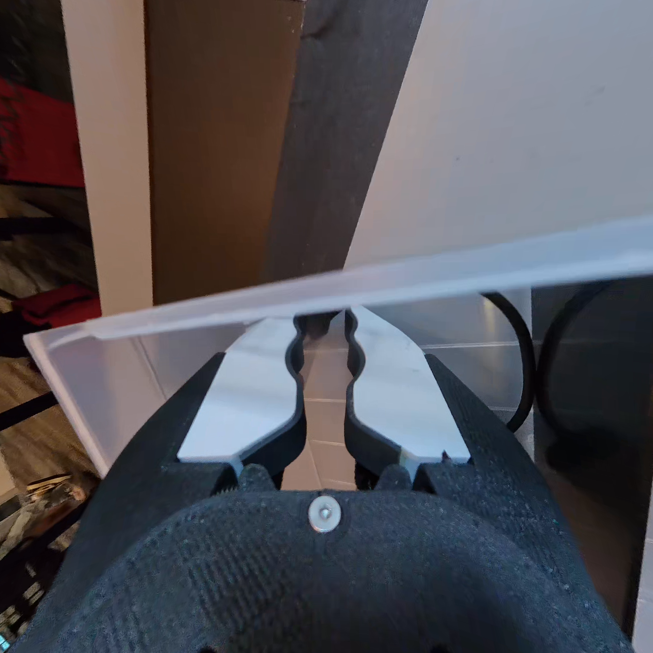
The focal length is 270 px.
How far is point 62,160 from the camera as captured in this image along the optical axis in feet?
3.469

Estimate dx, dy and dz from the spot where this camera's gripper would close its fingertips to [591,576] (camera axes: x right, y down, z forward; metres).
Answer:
(0.140, 0.141, 0.000)

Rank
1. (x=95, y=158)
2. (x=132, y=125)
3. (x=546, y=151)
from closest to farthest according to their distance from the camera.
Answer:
(x=546, y=151), (x=132, y=125), (x=95, y=158)

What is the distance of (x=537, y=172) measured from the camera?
0.333 feet

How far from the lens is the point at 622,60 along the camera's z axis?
0.085 m

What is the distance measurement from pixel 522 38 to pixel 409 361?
0.374 ft

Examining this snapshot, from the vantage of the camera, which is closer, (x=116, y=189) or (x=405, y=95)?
(x=405, y=95)

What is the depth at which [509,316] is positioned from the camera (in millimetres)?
121

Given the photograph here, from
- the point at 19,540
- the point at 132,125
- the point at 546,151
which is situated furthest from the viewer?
the point at 19,540

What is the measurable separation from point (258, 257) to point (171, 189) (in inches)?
2.78

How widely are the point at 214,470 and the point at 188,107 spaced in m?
0.176

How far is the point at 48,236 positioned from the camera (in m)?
1.460

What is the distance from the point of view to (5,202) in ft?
4.856

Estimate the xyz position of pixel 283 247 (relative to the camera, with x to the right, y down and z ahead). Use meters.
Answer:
(-0.024, -0.044, 0.152)

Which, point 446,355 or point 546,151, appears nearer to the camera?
point 546,151

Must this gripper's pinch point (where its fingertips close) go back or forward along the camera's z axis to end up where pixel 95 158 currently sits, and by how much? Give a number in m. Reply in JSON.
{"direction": "forward", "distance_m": 0.039}

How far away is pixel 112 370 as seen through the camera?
9.0cm

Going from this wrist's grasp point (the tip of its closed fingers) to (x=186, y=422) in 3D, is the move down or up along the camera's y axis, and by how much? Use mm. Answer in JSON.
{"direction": "down", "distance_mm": 34}

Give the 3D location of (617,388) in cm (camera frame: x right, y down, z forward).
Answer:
(12.0, 2.6, 11.3)

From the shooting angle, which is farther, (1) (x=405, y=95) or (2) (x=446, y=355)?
(2) (x=446, y=355)

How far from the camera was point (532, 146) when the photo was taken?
0.100 metres

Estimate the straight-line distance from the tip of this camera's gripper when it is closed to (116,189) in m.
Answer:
0.169

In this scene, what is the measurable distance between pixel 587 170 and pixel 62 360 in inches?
7.16

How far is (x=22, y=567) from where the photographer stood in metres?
2.065

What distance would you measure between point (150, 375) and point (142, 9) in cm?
18.1

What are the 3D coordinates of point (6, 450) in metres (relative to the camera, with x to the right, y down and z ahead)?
(-3.856, 1.494, 3.302)

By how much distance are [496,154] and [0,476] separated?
19.569 ft
